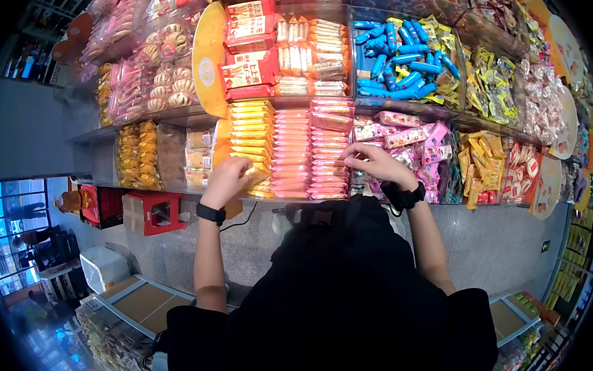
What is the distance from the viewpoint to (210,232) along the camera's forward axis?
35.6 cm

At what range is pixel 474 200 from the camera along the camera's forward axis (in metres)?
0.481

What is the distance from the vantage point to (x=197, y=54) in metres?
0.313

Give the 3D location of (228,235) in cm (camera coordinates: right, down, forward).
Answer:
(-49.6, 36.9, 146.0)

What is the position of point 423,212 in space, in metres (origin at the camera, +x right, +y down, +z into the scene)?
(0.226, 0.049, 0.321)

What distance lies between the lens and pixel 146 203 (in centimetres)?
108.6

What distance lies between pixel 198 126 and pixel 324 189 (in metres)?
0.530

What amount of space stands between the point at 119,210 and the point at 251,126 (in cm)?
164.5

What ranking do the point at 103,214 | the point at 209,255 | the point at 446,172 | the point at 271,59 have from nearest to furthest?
the point at 209,255 < the point at 271,59 < the point at 446,172 < the point at 103,214

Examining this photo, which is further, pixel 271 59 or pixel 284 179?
pixel 284 179

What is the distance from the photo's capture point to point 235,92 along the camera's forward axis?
44.1 cm

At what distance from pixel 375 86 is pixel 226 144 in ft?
1.265

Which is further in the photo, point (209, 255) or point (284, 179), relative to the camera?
point (284, 179)

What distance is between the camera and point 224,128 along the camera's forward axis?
0.481 m

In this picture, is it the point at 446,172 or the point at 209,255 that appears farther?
the point at 446,172

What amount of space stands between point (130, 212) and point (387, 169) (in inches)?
59.33

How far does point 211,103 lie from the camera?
40.0cm

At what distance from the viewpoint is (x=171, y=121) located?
65.7 cm

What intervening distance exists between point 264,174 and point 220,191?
144mm

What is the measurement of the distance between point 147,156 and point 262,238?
1014mm

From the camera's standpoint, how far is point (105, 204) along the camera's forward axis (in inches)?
40.69

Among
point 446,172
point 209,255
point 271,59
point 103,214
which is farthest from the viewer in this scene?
point 103,214

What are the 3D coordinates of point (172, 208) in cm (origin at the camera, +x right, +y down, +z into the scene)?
(-90.5, 17.2, 134.5)
